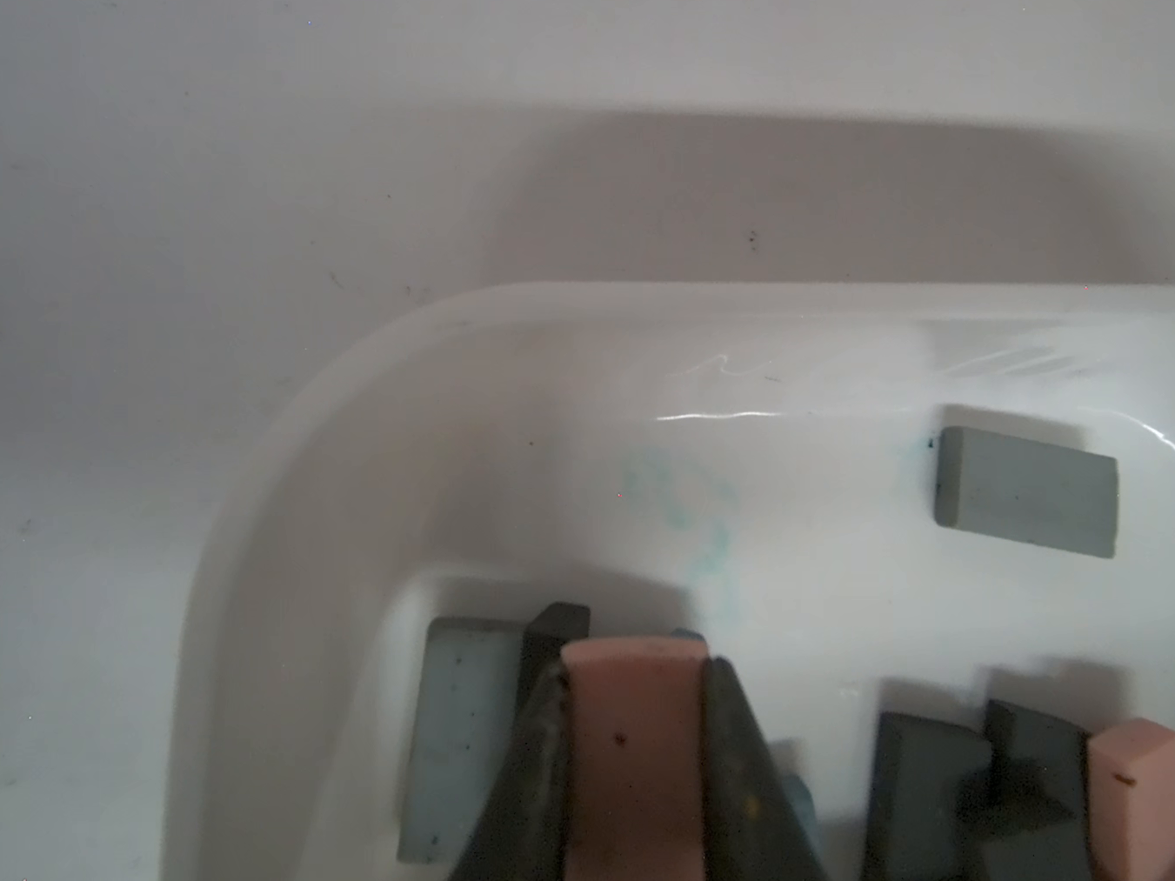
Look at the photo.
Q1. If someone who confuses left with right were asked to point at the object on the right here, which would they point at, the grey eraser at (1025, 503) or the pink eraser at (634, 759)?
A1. the pink eraser

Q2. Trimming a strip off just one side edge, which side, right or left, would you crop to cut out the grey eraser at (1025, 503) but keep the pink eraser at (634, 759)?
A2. right

